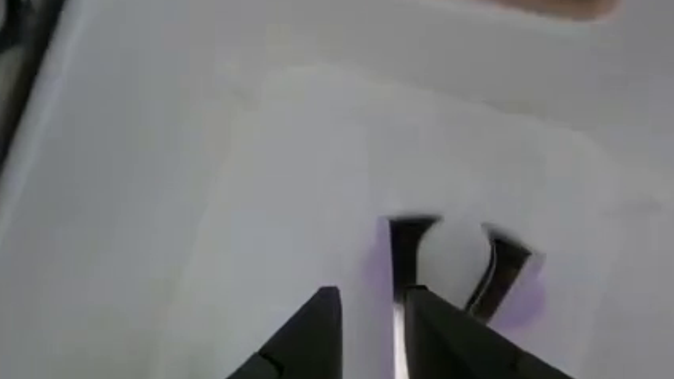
how far apart the white bin located at 207,161 and pixel 537,102
10.2 centimeters.
Looking at this photo, what's the depth of the purple staple remover located at 502,269?
15.3 centimeters.
Looking at this photo, what's the depth of pixel 397,354?
15.3 centimeters.
